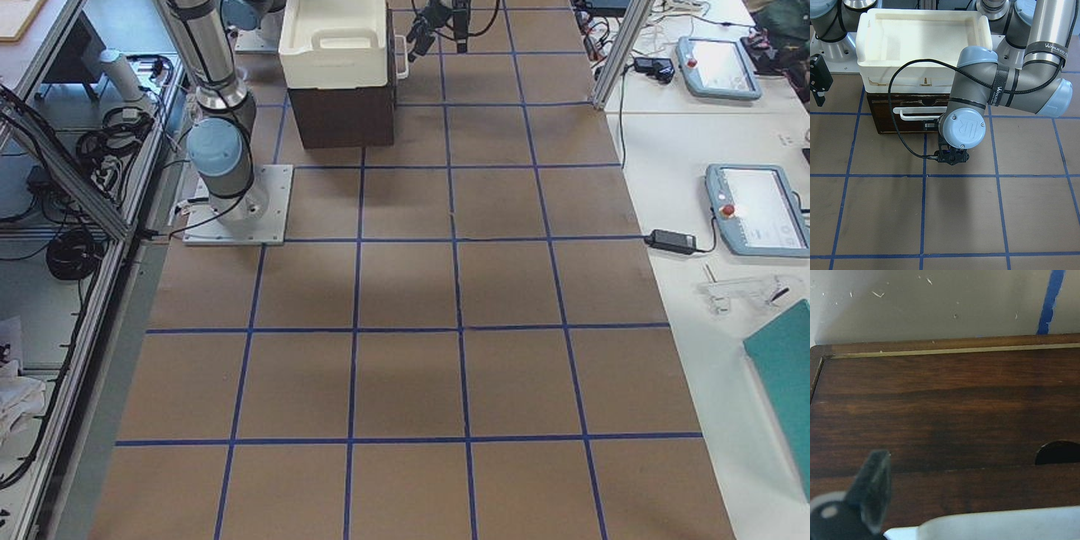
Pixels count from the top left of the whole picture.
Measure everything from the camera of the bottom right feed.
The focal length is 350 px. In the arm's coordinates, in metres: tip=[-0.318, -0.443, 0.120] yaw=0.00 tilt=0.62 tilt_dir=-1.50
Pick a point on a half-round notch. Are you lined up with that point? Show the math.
Half-round notch: pixel (1065, 452)
Spot straight below the gripper: (976, 292)
Gap right in the image ~ 0.047 m
Gap up in the image ~ -0.044 m
Image right, in the arm's axes = (cos(yaw), sin(yaw)) = (cos(0.00), sin(0.00)) = (1.000, 0.000)
Image up, in the arm's axes = (-sin(yaw), cos(yaw)) = (0.000, 1.000)
Move = gap right * image right + gap up * image up = 0.047 * (1.000, 0.000) + (-0.044) * (0.000, 1.000) = (0.047, -0.044) m
Target = tip + move = (-0.318, -0.443) + (0.047, -0.044) = (-0.271, -0.487) m
Length of the move = sqrt(0.047**2 + (-0.044)**2) = 0.064 m
Lined up (within 0.02 m)? 0.064 >= 0.02, so no
